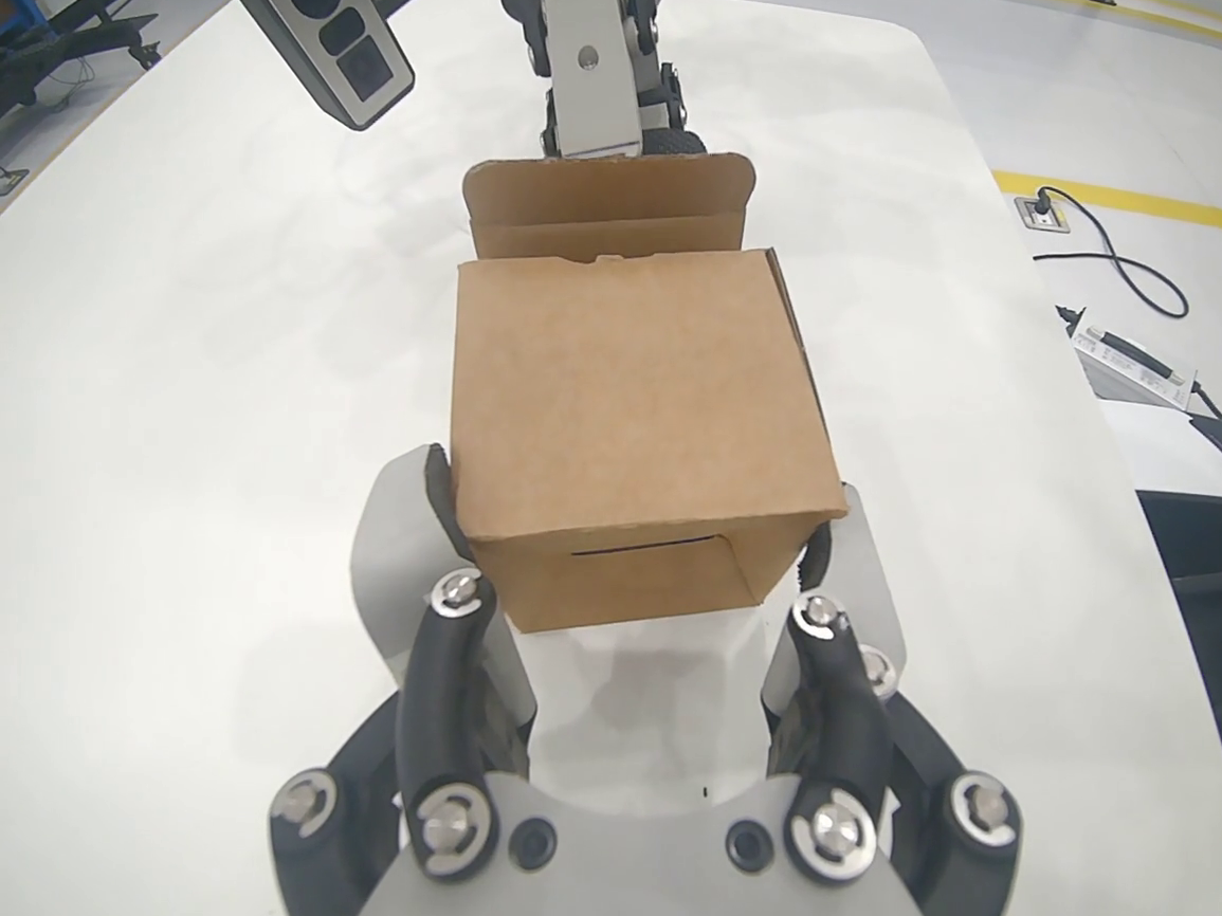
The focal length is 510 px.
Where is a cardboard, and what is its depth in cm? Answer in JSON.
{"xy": [641, 454], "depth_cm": 10.6}
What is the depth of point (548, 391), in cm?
11.4
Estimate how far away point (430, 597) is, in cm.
8.8
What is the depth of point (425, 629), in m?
0.08
